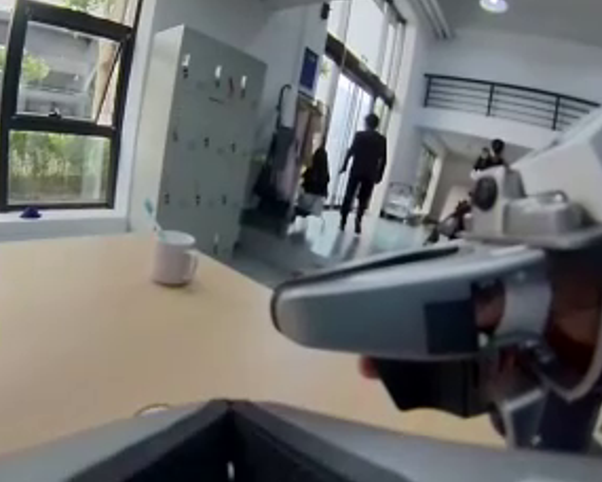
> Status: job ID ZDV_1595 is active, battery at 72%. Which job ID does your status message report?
The job ID is ZDV_1595.
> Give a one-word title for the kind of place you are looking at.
Indoors
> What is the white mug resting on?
A light wooden table
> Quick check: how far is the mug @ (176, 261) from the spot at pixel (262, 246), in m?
That's roughly 2.53 m.
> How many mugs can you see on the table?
There is one mug on the table.
